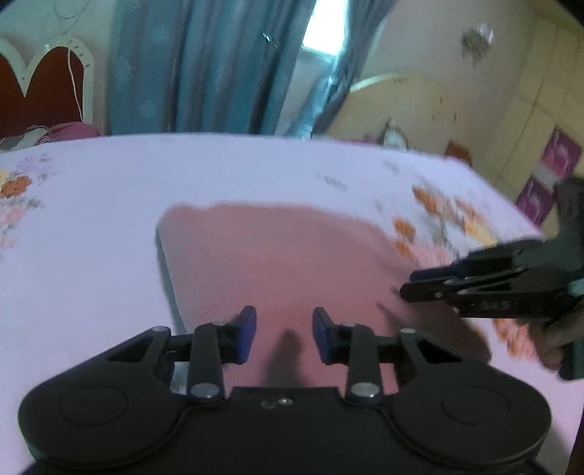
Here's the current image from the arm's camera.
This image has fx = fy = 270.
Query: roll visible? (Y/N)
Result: N.
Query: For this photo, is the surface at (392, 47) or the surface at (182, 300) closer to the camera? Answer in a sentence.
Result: The surface at (182, 300) is closest.
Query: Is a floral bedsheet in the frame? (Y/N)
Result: Y.
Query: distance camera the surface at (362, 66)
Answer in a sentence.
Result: That's 127.6 cm.
